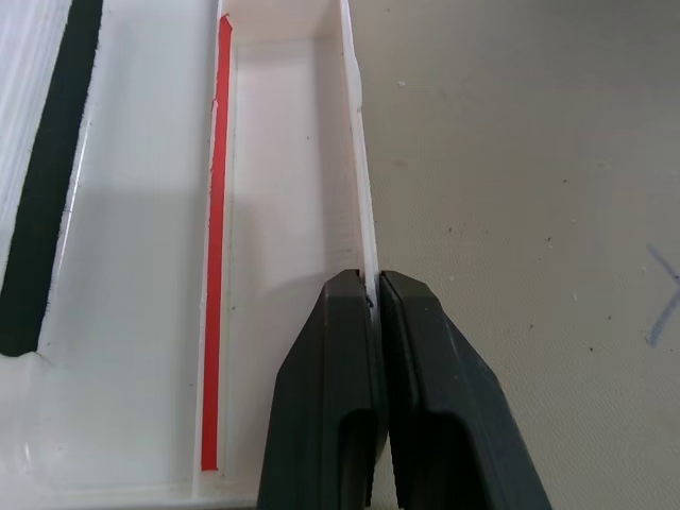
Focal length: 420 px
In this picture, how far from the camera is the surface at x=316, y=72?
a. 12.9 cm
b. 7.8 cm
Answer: a
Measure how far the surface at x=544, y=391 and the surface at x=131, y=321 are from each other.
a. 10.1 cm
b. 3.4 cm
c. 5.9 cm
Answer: a
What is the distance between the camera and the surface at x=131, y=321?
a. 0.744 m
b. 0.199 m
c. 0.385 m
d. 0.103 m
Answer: d
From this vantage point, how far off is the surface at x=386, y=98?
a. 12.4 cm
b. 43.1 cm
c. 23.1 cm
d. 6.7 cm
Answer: a
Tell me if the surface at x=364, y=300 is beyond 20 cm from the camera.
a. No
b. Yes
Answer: a
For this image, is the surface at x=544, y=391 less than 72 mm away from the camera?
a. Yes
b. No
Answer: b
